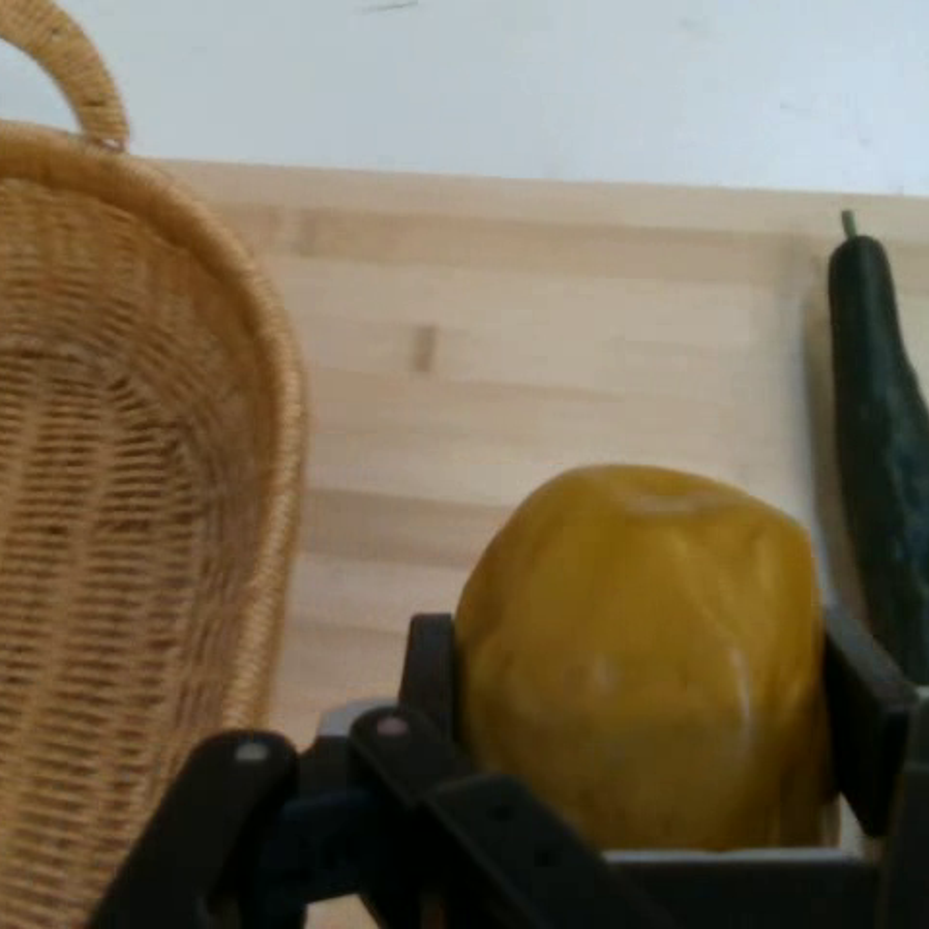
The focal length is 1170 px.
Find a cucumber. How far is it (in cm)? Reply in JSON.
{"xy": [910, 506], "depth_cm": 34.1}
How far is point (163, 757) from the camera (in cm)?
36.1
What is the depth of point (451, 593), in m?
0.39
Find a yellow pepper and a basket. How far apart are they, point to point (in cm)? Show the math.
Yellow pepper: at (641, 647), depth ≈ 14.8 cm
Basket: at (0, 562), depth ≈ 39.9 cm
Gap across the image ≈ 16.8 cm
Depth gap = 39.9 - 14.8 = 25.1 cm
Total distance = √(gap across the image² + depth gap²) = √(16.8² + 25.1²) = 30.2 cm
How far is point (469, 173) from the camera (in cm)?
47.2
